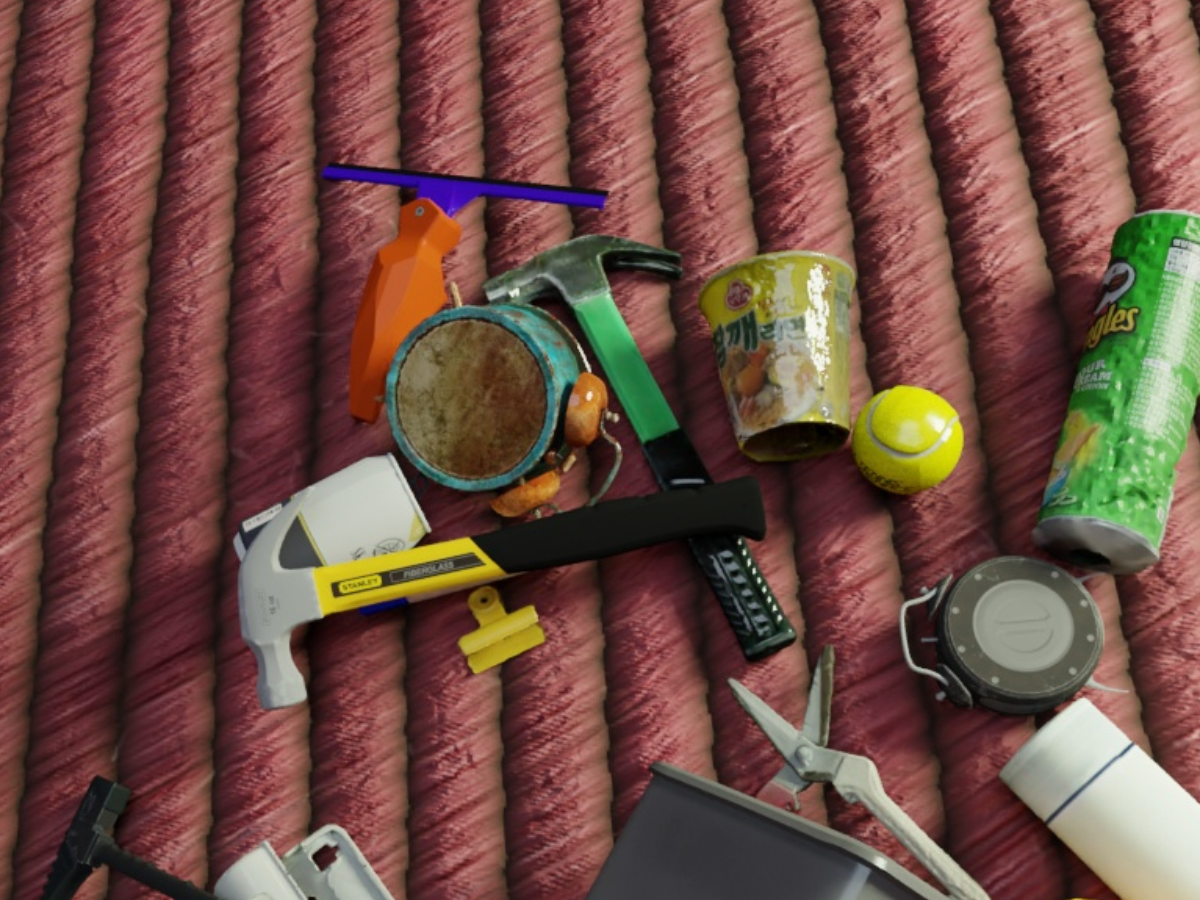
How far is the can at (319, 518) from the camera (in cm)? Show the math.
Opposite edges: (237, 556), (406, 478)
Actual size ≈ 11.9 cm
Size in pixels = √((406 − 237)² + (556 − 478)²) = 186 px
Focal length ≈ 1440 px
Depth = focal length × actual size ÷ size in pixels = 1440 × 11.9 ÷ 186 = 92.1 cm
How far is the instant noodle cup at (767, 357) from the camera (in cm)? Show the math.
Opposite edges: (779, 251), (779, 462)
Actual size ≈ 13.3 cm
Size in pixels = 462 − 251 = 211 px
Depth = focal length × actual size ÷ size in pixels = 1440 × 13.3 ÷ 211 = 90.8 cm
